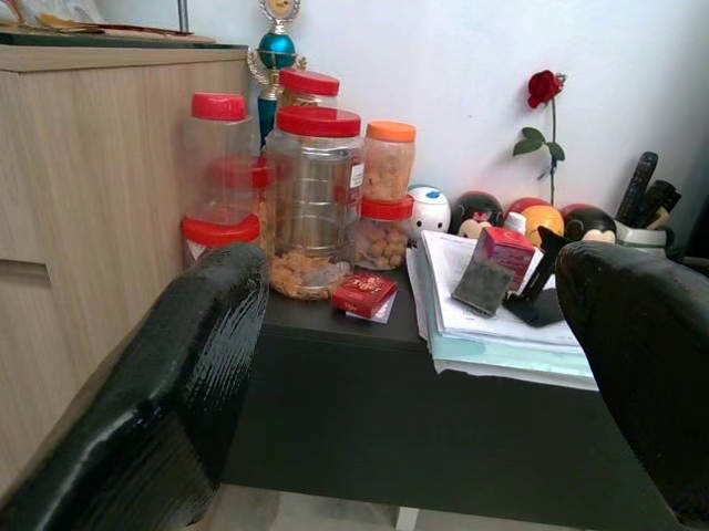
For this image, determine the depth of point (x=355, y=167).
[1] 58mm
[2] 126mm
[3] 273mm
[4] 592mm
Answer: [4]
Depth to the small red packet seen at (x=365, y=294), please.
[1] 618mm
[2] 1199mm
Answer: [1]
How much more remote from the camera is point (x=238, y=84) than point (x=193, y=195)?
[1] 99mm
[2] 185mm
Answer: [2]
Under 500mm from the camera, point (x=410, y=111)?
[1] No
[2] Yes
Answer: [1]
Next: point (x=484, y=261) or point (x=690, y=289), which is closer to the camera?
[1] point (x=690, y=289)
[2] point (x=484, y=261)
Answer: [1]
